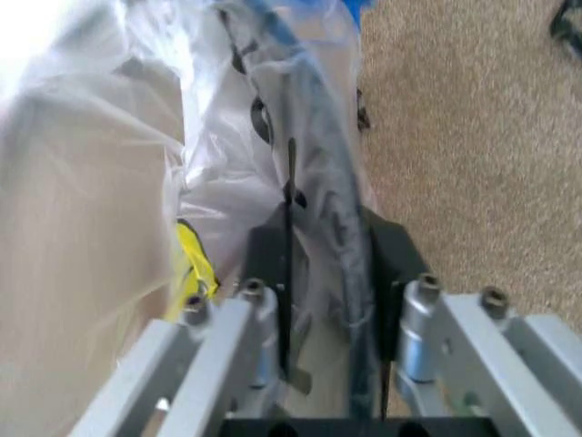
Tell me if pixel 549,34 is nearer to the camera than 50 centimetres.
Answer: Yes
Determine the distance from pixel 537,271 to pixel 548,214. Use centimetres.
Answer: 4.2 centimetres
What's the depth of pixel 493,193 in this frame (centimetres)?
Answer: 29.4 centimetres
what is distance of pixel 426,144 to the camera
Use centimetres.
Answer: 32.6 centimetres
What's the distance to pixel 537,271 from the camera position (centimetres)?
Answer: 27.1 centimetres
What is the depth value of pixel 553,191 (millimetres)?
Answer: 274 millimetres
